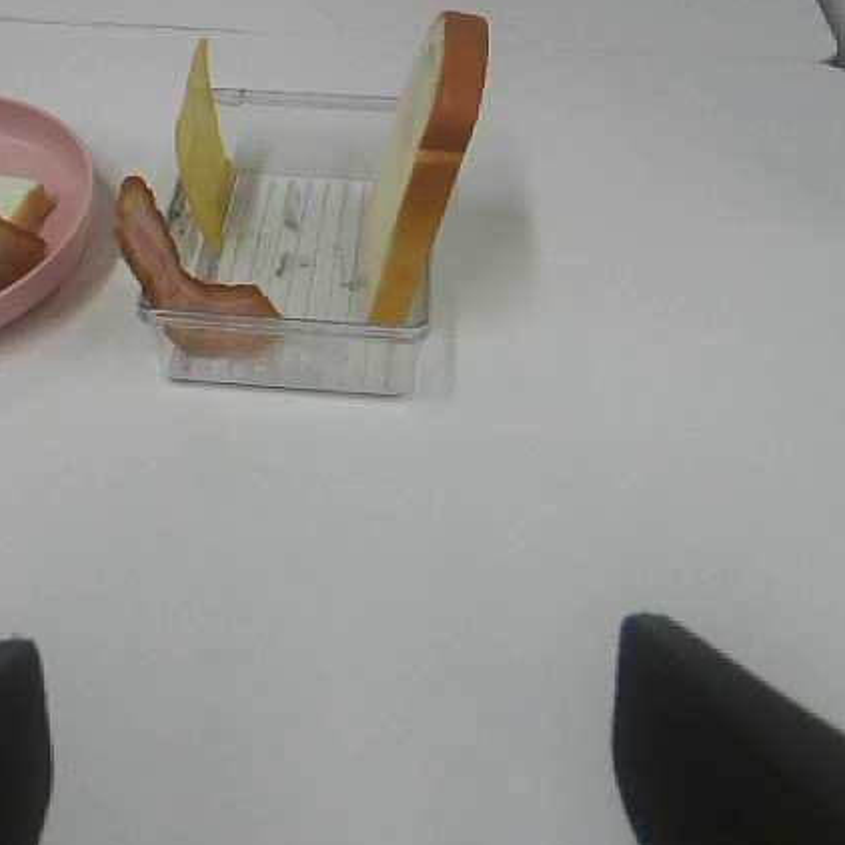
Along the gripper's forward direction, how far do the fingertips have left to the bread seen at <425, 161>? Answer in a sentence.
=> Along the gripper's pointing direction, the bread seen at <425, 161> lies ahead of the fingertips by 33.6 centimetres.
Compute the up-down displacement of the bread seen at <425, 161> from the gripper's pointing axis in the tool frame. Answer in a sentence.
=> Seen from the wrist camera, the bread seen at <425, 161> sits off the gripper axis vertically, at 3.0 centimetres up.
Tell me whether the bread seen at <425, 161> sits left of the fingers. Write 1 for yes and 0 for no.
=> 0
